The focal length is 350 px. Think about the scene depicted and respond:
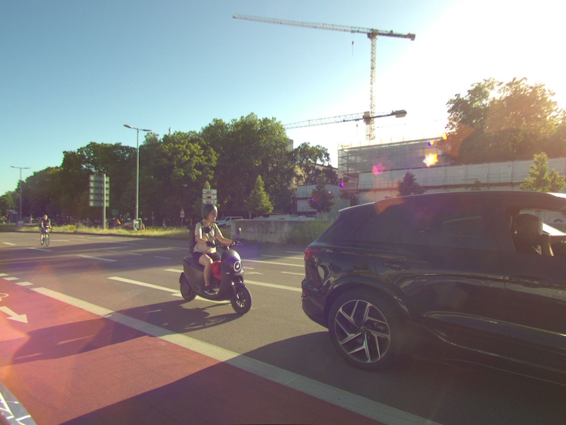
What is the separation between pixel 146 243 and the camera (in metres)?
20.3

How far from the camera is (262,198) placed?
40696 mm

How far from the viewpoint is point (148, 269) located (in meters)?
10.1

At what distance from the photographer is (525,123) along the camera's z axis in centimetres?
4782

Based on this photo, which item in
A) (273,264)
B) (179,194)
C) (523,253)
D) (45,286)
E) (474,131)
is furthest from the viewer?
(179,194)

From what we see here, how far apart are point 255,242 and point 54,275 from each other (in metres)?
9.67

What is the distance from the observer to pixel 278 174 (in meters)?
79.5

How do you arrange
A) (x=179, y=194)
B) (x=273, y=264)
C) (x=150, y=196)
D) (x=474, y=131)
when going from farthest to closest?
(x=179, y=194)
(x=150, y=196)
(x=474, y=131)
(x=273, y=264)

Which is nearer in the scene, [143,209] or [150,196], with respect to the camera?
[143,209]

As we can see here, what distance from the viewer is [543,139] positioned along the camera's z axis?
5134 centimetres

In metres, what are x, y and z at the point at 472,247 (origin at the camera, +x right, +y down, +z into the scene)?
(1.53, 0.28, 2.90)

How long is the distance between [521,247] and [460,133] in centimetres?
5761

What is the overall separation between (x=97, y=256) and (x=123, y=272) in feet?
16.3

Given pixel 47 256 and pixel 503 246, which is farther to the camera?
pixel 47 256

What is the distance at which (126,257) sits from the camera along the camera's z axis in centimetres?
1297

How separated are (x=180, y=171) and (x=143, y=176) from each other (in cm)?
1279

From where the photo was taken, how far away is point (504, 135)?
48486 mm

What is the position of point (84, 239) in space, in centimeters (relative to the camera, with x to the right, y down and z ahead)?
(-1434, 186, 2510)

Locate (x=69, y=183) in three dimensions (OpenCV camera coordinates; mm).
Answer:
(-47938, -6219, 77734)

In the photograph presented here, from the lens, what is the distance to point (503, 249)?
9.40 ft

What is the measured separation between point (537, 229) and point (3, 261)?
49.5 ft

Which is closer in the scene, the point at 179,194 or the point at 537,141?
the point at 537,141

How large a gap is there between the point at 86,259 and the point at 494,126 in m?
55.1
